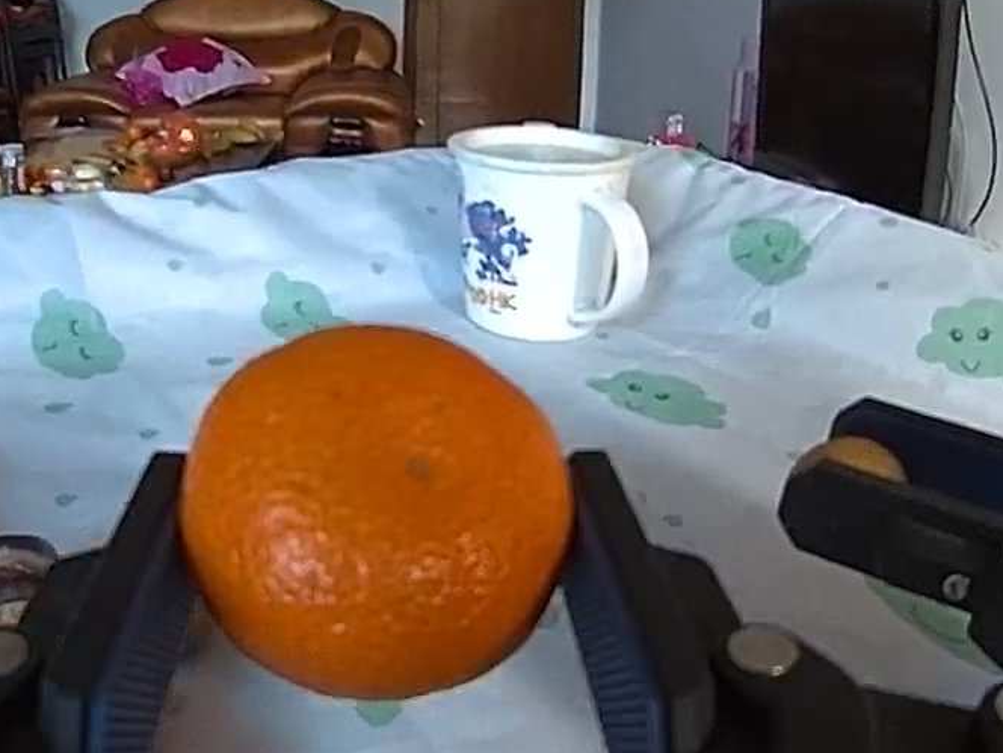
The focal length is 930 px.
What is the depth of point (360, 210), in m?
0.547
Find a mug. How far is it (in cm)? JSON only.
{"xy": [552, 227], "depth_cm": 44.9}
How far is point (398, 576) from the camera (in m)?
0.091
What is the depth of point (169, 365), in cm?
43.5
